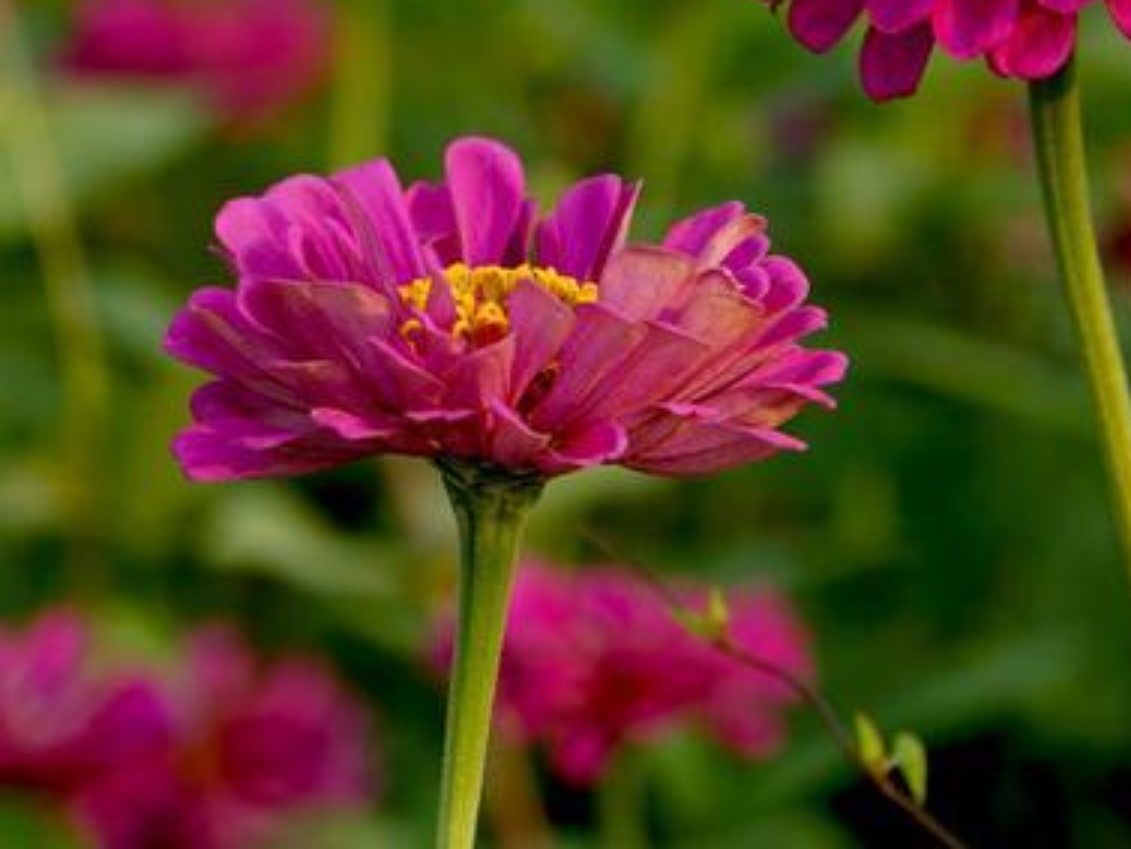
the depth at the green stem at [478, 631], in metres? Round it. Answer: 0.65
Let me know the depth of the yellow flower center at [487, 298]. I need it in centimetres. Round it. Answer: 67
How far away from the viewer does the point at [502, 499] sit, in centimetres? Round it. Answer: 65
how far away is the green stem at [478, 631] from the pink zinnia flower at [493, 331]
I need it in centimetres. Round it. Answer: 4
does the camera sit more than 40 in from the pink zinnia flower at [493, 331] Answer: no
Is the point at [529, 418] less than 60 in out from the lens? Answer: yes
